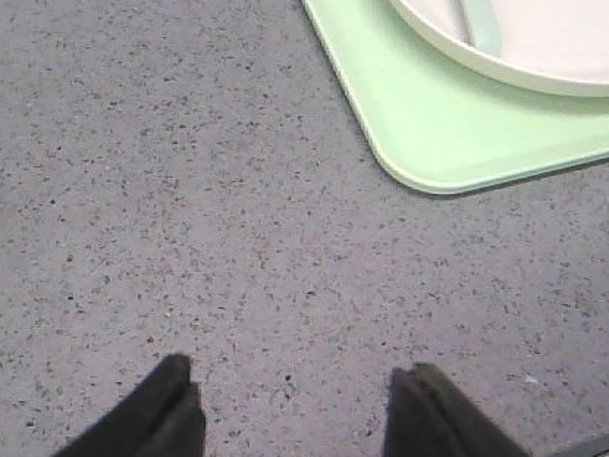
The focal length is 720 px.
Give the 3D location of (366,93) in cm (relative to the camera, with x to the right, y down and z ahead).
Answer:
(3.3, -7.2, 38.6)

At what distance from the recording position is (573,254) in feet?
1.127

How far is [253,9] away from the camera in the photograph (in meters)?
0.419

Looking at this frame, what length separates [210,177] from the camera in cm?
35.2

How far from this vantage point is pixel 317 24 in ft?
1.310

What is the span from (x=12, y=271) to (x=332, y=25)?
8.55 inches

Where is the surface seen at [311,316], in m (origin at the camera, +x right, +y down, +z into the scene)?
(0.003, 0.039, 0.315)

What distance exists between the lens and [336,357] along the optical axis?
305 millimetres

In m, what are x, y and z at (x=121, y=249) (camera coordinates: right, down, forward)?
(-0.083, 0.009, 0.326)

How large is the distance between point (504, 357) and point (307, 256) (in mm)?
98

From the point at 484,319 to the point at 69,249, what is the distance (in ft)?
0.619

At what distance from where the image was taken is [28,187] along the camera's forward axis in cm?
34.1

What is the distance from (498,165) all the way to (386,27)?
11.0 centimetres

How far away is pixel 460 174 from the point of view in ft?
1.179

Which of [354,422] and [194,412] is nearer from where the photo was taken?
[194,412]

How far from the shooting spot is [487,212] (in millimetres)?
353

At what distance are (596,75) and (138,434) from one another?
381 millimetres

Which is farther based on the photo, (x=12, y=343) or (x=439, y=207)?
(x=439, y=207)

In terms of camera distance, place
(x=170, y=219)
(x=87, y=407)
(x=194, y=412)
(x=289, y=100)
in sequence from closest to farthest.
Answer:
(x=194, y=412), (x=87, y=407), (x=170, y=219), (x=289, y=100)

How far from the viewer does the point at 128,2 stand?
41.6cm

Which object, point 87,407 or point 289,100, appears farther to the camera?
point 289,100

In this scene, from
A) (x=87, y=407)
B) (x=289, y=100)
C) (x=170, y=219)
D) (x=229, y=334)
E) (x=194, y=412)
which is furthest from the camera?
(x=289, y=100)

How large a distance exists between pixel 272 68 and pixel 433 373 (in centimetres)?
30.8
